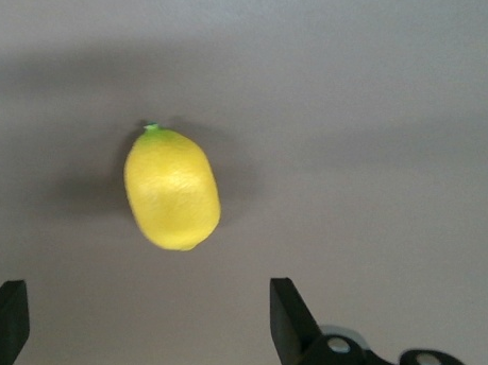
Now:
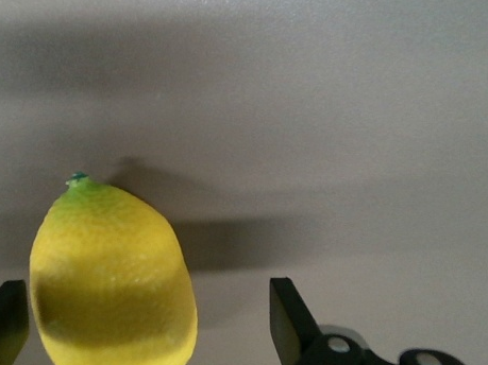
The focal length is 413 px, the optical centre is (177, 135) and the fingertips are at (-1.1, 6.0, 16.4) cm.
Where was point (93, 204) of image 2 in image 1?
[163, 136]
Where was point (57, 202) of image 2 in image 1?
[140, 137]
